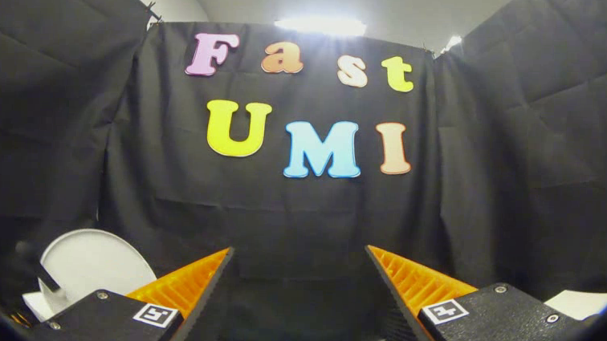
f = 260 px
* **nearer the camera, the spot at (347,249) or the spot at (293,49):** The spot at (347,249)
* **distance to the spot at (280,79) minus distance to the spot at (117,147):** 0.29 metres
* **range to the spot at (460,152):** 1.10 metres
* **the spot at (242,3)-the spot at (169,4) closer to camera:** The spot at (169,4)
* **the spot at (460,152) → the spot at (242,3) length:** 3.30 metres
